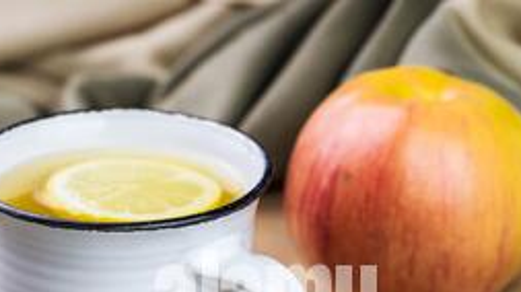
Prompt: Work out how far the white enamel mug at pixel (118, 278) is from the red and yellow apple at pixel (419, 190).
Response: about 118 mm

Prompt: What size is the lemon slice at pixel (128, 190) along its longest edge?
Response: about 52 mm

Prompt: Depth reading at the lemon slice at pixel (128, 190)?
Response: about 726 mm

